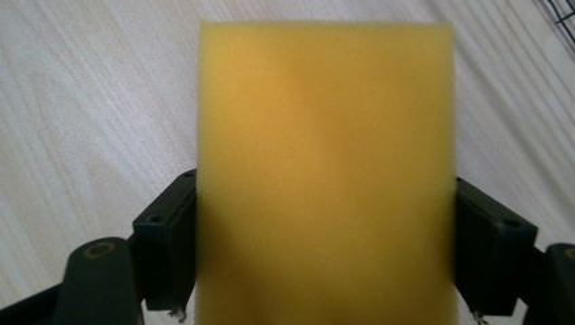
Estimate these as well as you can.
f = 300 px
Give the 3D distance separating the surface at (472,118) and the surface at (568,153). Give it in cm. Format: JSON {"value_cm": 4}
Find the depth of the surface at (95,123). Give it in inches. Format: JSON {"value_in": 5}
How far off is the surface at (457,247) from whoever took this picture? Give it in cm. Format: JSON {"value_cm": 8}
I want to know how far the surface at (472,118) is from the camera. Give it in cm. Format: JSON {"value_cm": 12}
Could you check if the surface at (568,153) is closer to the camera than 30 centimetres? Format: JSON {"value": true}
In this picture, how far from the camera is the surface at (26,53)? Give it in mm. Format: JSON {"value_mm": 117}
